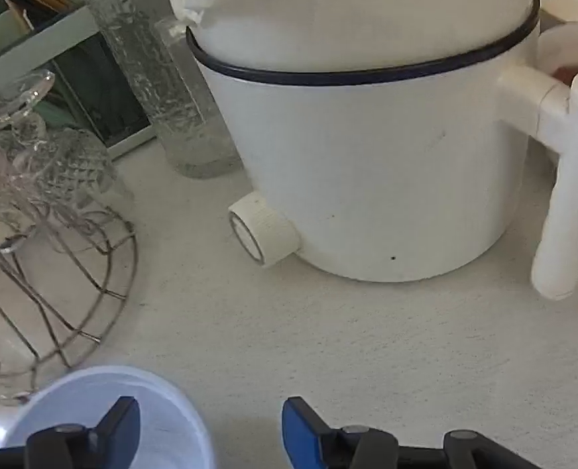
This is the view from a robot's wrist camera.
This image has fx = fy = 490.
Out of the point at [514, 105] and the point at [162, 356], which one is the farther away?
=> Probably the point at [162, 356].
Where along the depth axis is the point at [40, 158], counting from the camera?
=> The depth is 10 inches.
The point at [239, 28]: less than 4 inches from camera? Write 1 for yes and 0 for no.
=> 0
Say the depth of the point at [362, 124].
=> It's roughly 7 inches from the lens.
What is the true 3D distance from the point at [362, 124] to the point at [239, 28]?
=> ~2 inches
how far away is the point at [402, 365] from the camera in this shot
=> Close to 9 inches.
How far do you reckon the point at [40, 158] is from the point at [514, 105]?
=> Roughly 10 inches.
